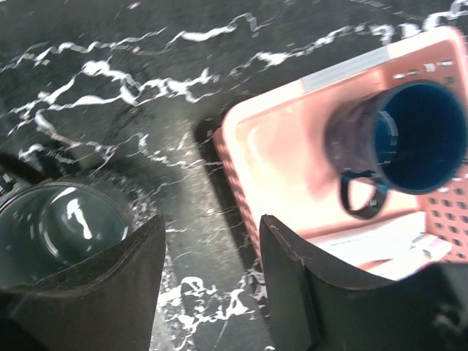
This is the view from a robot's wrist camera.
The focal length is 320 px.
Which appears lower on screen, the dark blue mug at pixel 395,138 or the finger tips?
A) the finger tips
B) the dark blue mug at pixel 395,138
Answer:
A)
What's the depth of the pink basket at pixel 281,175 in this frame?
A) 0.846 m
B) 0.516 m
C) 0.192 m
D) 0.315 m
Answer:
D)
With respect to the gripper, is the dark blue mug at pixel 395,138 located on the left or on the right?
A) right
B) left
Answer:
A)
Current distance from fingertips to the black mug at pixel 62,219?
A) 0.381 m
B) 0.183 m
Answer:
B)
